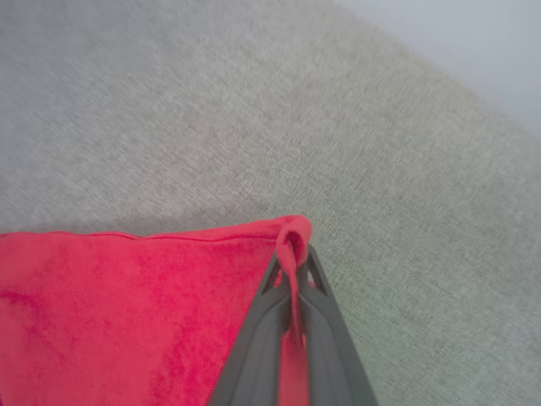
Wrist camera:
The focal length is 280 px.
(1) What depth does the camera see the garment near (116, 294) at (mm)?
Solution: That's 150 mm.
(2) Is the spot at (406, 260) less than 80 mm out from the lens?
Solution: no
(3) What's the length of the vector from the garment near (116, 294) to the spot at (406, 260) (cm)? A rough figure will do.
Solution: Best guess: 16 cm.
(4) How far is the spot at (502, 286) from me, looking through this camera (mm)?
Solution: Roughly 155 mm from the viewpoint.
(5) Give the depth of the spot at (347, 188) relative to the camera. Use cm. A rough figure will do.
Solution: Its depth is about 16 cm.
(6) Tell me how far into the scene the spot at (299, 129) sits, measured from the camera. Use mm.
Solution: 171 mm, roughly.
